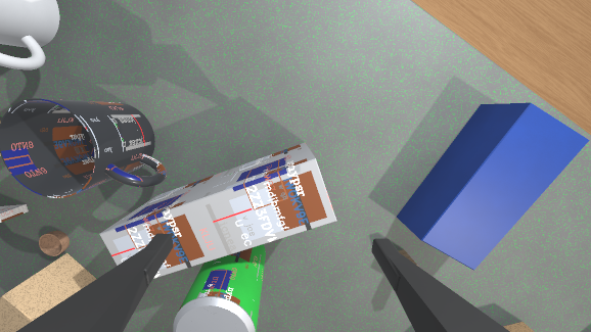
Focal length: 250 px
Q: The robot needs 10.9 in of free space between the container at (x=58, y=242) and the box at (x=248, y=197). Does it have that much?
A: no
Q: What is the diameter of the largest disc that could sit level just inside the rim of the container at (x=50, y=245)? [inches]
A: 1.1 in
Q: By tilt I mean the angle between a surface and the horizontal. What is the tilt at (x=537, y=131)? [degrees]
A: 0°
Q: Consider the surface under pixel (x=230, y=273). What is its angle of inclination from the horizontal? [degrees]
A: 90°
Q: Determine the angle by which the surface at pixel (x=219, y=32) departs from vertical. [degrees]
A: 90°
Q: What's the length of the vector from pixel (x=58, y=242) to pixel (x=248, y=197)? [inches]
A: 11.5 in
